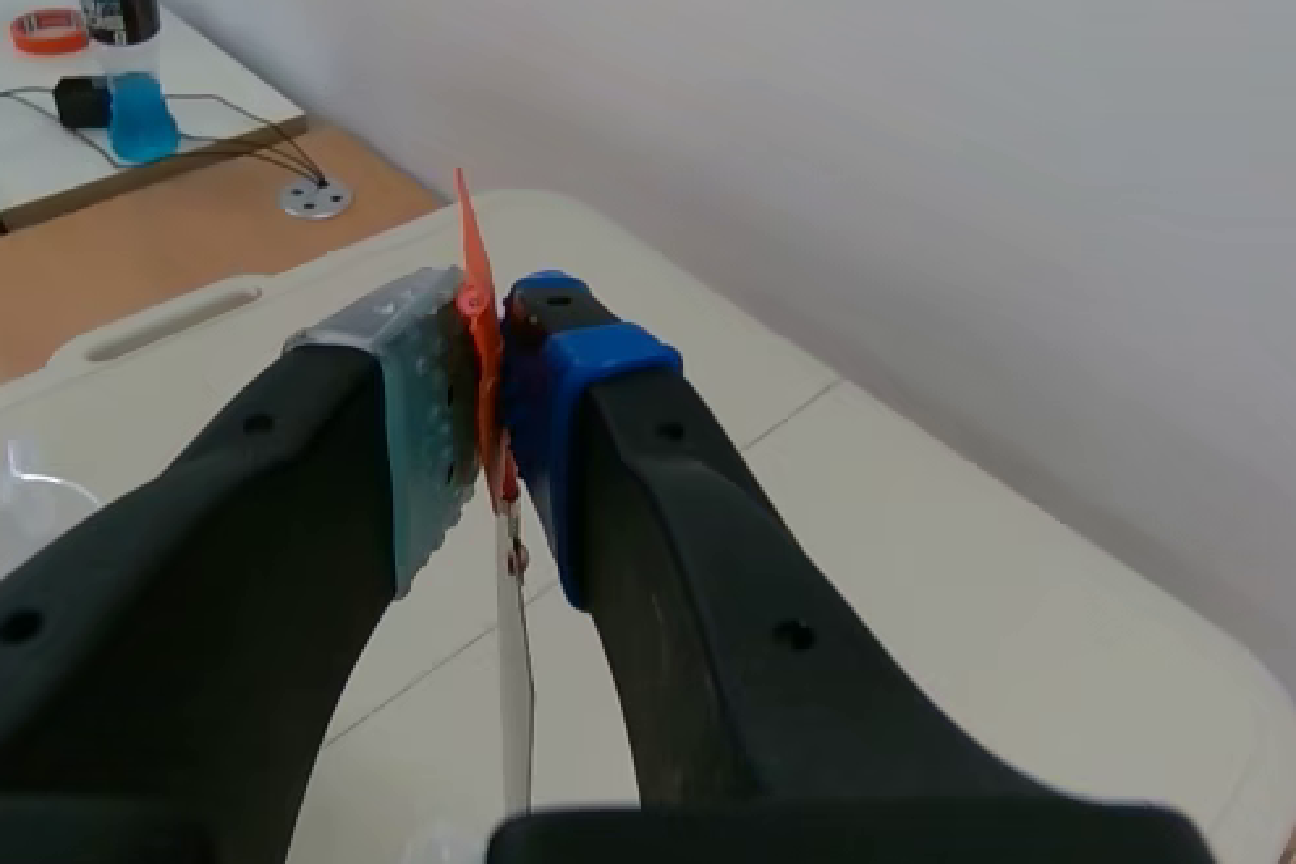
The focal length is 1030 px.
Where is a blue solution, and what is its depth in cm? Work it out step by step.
Pixel: (140, 129)
Opposite edges: (145, 74), (145, 161)
Size in the image = 161 - 74 = 87 px
Actual size ≈ 8.9 cm
Distance = focal length * actual size / size in the image = 1030 * 8.9 / 87 = 105.4 cm
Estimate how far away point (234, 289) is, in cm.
61.0
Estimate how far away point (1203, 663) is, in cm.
46.4
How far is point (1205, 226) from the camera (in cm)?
55.0
